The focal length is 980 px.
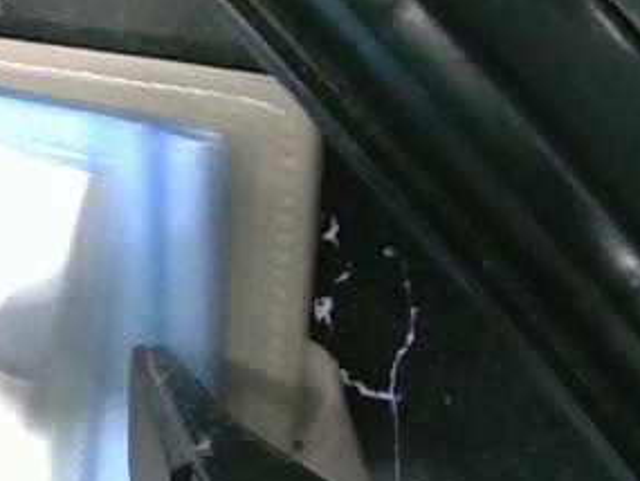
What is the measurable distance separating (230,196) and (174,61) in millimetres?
22

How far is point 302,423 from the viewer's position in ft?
0.536

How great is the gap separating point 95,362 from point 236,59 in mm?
53

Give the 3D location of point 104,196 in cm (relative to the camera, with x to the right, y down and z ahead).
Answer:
(-3.2, -0.7, 14.2)

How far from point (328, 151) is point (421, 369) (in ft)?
0.120

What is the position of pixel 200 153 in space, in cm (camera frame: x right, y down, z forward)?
(-1.7, -1.2, 14.0)

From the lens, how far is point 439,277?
148 millimetres

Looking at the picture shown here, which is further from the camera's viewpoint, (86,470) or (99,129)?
(86,470)

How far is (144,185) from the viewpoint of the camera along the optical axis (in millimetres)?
141

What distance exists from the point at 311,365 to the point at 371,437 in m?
0.015

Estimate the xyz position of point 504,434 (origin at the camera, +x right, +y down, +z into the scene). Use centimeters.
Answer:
(2.6, 2.9, 15.6)

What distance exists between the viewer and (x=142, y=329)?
0.496ft

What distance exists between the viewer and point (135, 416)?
0.136 metres

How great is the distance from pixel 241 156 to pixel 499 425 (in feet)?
0.182

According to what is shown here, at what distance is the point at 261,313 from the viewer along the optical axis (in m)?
0.155

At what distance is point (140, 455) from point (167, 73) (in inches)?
2.20

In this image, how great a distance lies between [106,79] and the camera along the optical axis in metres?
0.146

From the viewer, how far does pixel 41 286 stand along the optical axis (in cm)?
15.0

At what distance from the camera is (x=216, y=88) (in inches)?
5.61
